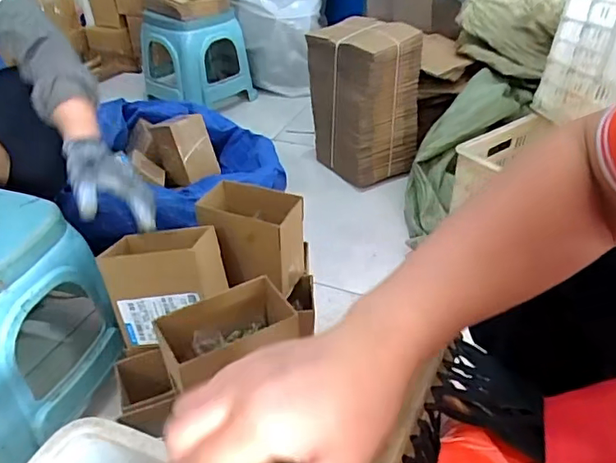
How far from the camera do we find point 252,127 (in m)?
1.986

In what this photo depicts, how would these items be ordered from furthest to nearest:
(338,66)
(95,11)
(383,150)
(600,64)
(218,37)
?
(95,11) > (218,37) > (383,150) > (338,66) > (600,64)

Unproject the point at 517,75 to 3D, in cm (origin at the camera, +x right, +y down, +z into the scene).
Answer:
(57.5, -42.9, 142.6)

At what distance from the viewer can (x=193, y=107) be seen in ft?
4.455

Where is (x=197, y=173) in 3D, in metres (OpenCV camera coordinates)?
(-0.272, -0.141, 1.275)

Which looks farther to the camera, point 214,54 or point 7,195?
point 214,54

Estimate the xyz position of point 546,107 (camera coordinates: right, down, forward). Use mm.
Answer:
(516, -268, 1121)

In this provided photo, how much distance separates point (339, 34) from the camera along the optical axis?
1285 mm

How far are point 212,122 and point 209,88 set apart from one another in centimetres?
49.3

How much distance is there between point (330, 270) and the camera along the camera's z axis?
1085mm

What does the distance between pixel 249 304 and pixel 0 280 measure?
31.7 cm

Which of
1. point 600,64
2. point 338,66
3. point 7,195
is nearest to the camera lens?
point 7,195

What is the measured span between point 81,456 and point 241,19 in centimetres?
158.2

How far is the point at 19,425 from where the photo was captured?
723 millimetres

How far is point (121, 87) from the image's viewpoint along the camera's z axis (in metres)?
2.065

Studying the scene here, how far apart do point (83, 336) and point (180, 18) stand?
1.092 metres

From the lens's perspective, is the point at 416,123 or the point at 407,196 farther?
the point at 416,123

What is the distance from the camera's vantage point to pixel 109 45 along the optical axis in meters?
2.256

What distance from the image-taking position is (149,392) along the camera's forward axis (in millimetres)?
781

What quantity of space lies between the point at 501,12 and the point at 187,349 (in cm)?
124.9

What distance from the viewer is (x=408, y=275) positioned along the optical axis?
1.032 ft

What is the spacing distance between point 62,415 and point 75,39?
75.00 inches
